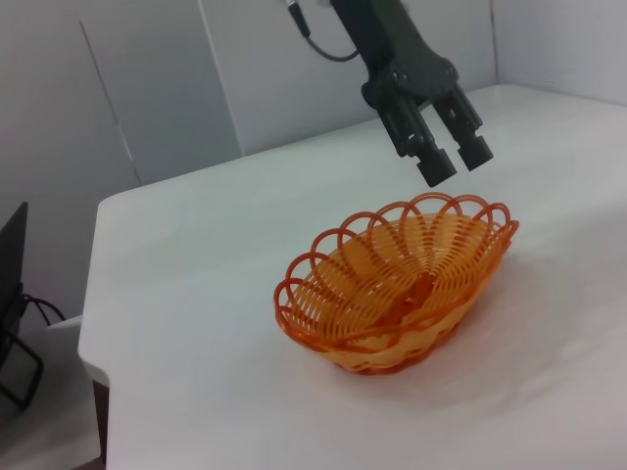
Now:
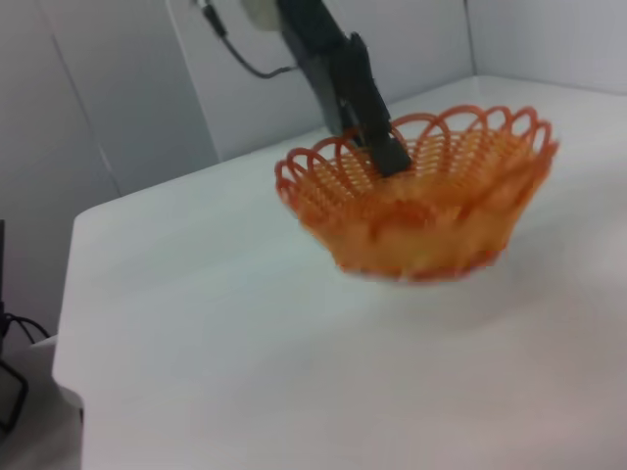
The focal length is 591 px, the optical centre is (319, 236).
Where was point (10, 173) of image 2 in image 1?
[34, 157]
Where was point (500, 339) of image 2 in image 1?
[514, 340]
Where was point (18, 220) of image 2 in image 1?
[39, 204]
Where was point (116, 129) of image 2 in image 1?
[140, 119]
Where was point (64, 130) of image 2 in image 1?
[89, 118]
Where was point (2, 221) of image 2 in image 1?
[25, 203]
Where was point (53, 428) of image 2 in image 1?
[67, 407]
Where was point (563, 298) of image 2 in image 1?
[577, 304]
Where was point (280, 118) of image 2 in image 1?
[303, 117]
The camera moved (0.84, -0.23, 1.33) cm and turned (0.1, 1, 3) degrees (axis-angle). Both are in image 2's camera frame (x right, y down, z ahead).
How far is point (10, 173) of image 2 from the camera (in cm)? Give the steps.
Same point in image 1: (34, 157)
Lens distortion: small
Without the rotation = (34, 157) rotated by (-0.1, -1, -3) degrees = (17, 173)
Shift in x = 17 - 10 = 7 px, too small to triangulate
Estimated depth ≈ 110.7 cm
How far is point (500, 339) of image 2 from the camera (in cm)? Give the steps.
Same point in image 1: (514, 340)
Lens distortion: small
Without the rotation = (514, 340) rotated by (-0.1, -1, -3) degrees = (508, 330)
Shift in y = 330 - 339 = -9 px, too small to triangulate
Estimated depth ≈ 32.6 cm
